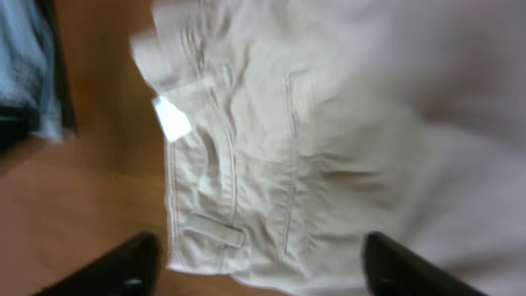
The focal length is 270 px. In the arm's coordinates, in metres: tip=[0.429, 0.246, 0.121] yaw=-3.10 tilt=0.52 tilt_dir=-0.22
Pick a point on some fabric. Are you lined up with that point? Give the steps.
Fabric: pixel (325, 90)
Going straight down, the gripper lands at: (343, 150)
Error right in the picture ≈ -0.016 m
Error up in the picture ≈ 0.043 m
Picture right, in the arm's axes = (cos(yaw), sin(yaw)) = (cos(-3.10), sin(-3.10)) = (-0.999, -0.042)
Picture up, in the arm's axes = (-sin(yaw), cos(yaw)) = (0.042, -0.999)
Move = error right × picture right + error up × picture up = -0.016 × (-0.999, -0.042) + 0.043 × (0.042, -0.999) = (0.018, -0.042) m
Goal = tip + move = (0.429, 0.246) + (0.018, -0.042) = (0.447, 0.204) m
Length of the move = √(0.018² + (-0.042)²) = 0.046 m
Lined up (within 0.02 m)? 0.046 ≥ 0.02, so no
